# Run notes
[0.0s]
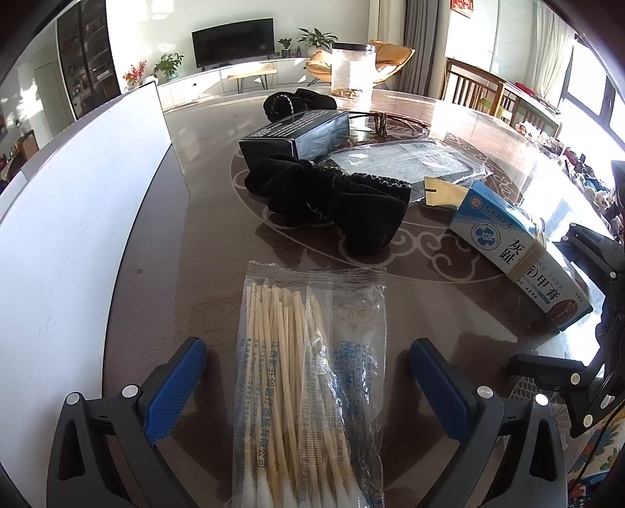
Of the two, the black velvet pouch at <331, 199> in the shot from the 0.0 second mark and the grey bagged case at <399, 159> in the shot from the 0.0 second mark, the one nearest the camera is the black velvet pouch.
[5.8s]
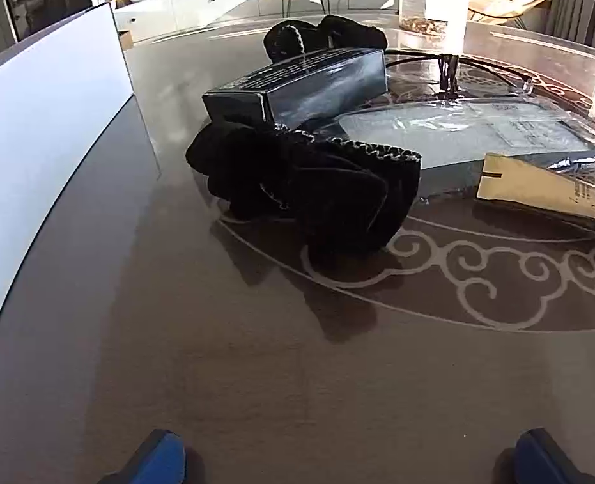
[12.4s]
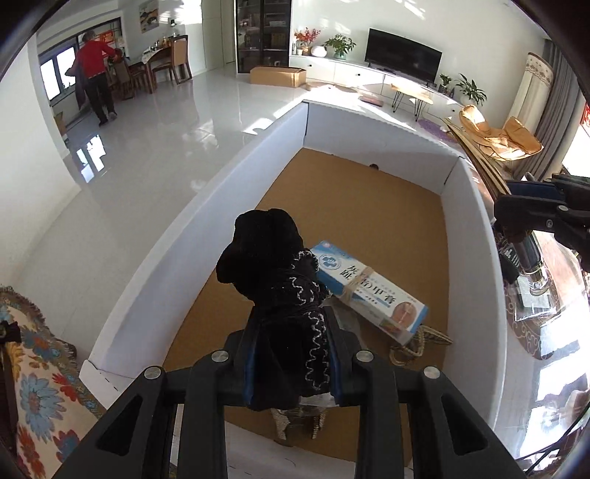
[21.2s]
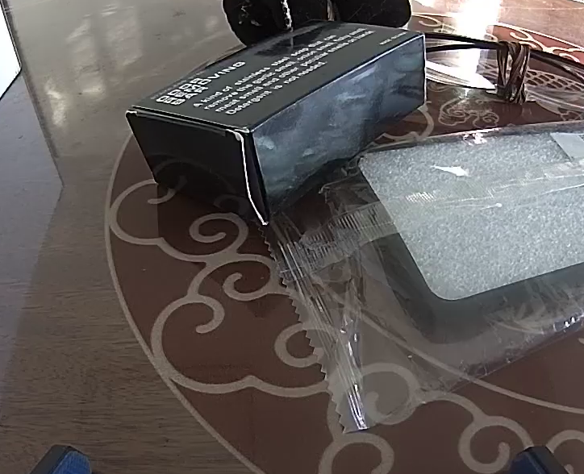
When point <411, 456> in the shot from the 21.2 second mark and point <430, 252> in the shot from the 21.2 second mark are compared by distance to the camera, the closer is point <411, 456> in the shot from the 21.2 second mark.
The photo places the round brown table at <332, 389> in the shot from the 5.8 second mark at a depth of 11.6 cm.
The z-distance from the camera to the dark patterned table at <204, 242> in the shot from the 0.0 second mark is 15.1 cm.
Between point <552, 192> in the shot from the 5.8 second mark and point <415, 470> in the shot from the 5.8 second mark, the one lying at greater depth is point <552, 192> in the shot from the 5.8 second mark.
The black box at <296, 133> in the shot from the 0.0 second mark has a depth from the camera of 16.6 cm.
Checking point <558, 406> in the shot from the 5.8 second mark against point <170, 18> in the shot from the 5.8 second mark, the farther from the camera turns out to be point <170, 18> in the shot from the 5.8 second mark.
